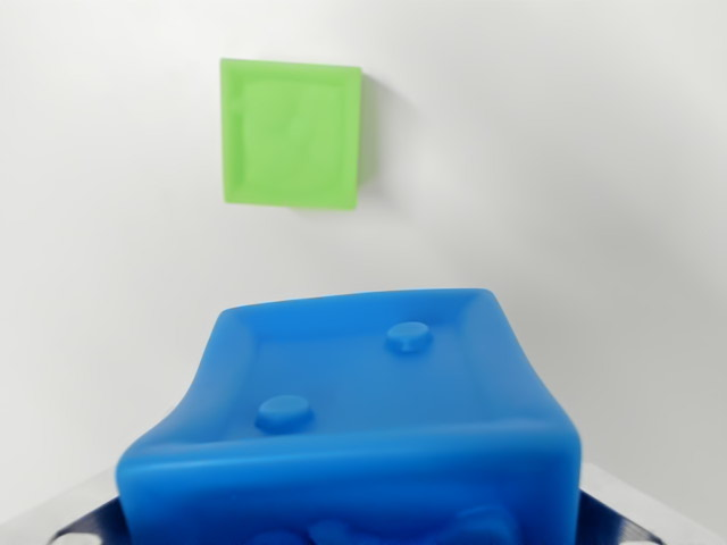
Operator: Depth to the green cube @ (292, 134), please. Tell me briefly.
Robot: The green cube @ (292, 134) appears at a camera distance of 22.9 cm.
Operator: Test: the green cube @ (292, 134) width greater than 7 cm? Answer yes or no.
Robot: no
